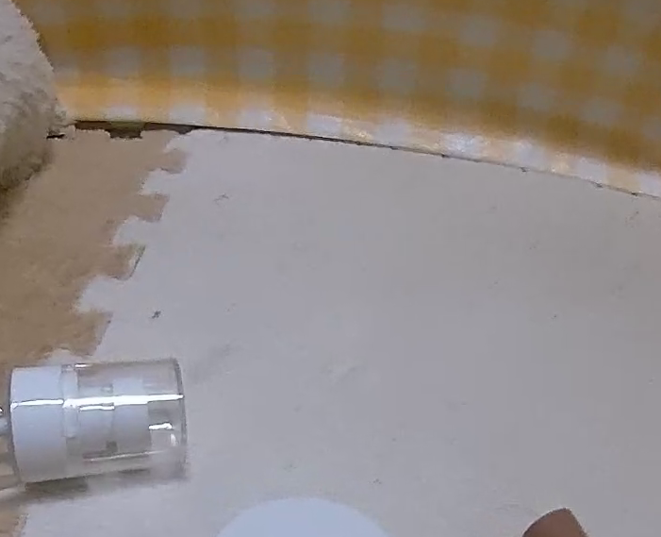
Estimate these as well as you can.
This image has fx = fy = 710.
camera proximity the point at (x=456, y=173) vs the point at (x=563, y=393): the point at (x=563, y=393)
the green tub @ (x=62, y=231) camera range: not visible
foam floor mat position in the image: (x=449, y=328)
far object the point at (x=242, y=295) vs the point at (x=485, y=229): the point at (x=485, y=229)
